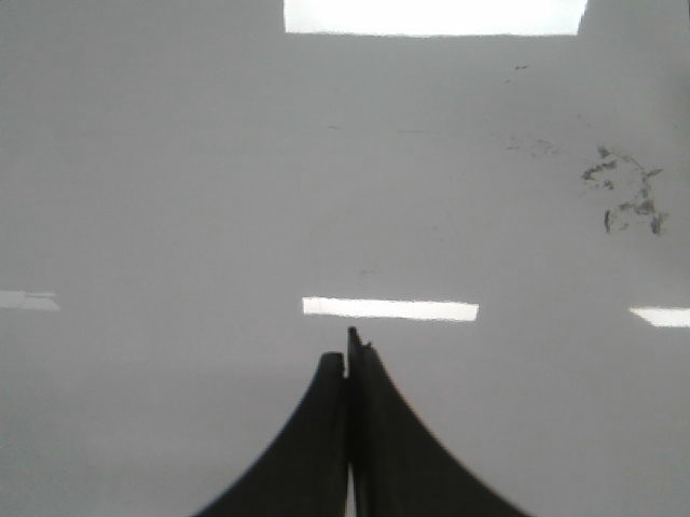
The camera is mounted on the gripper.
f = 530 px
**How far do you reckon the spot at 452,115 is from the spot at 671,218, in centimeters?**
approx. 15.6 centimeters

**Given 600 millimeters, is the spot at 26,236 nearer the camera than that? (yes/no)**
yes

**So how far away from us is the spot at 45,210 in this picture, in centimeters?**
approx. 35.1 centimeters

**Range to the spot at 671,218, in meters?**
approx. 0.347 meters

